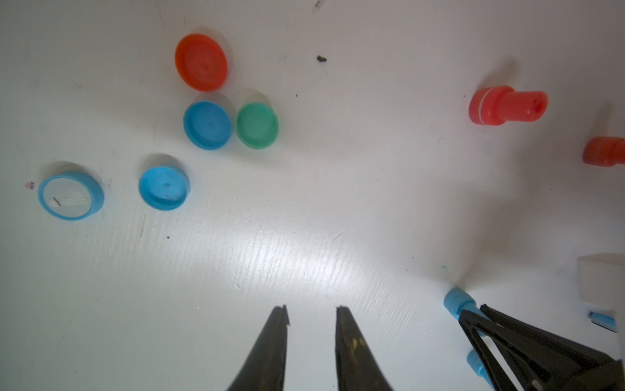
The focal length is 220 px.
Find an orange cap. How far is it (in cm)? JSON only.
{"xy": [200, 61], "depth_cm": 12.3}
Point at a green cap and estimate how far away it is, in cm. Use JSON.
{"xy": [256, 125], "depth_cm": 13.8}
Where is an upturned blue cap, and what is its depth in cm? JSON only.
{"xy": [71, 196], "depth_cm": 12.4}
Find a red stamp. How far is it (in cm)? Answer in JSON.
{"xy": [506, 105], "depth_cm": 15.1}
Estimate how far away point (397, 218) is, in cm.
18.7
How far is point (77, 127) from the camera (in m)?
0.121
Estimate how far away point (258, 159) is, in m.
0.147
